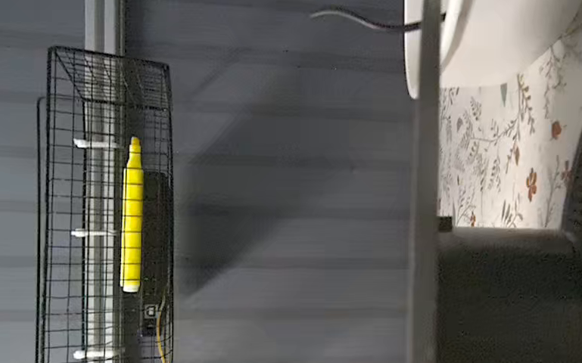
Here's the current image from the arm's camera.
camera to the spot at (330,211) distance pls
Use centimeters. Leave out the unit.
62.7
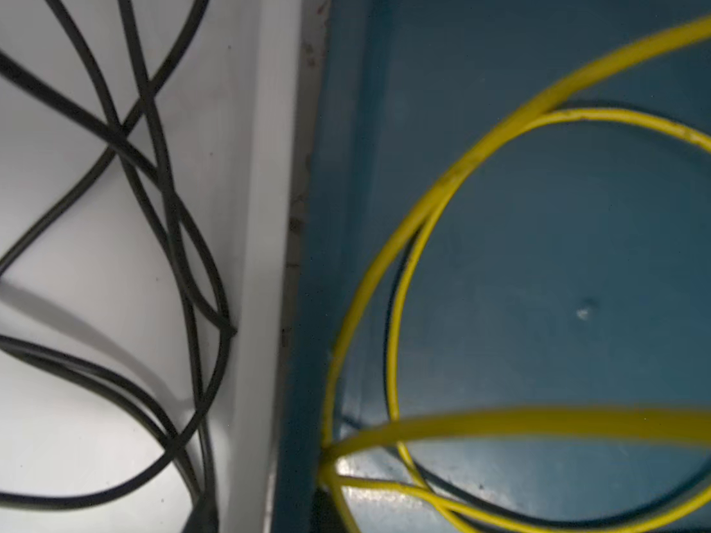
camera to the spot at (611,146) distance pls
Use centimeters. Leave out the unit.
13.8
